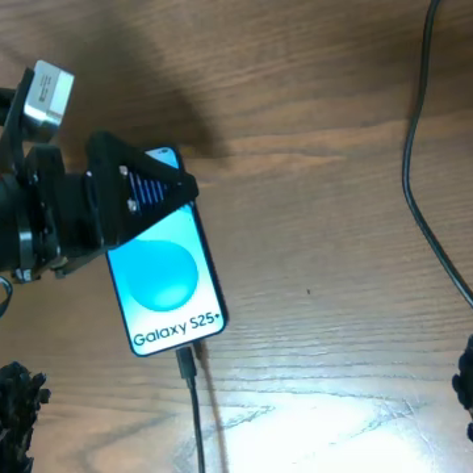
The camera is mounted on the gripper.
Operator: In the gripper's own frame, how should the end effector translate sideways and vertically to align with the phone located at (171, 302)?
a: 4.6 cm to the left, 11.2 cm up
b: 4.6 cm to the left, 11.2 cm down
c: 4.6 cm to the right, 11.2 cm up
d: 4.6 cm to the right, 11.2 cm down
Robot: b
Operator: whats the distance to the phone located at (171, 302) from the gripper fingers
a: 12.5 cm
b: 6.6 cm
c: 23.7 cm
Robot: c
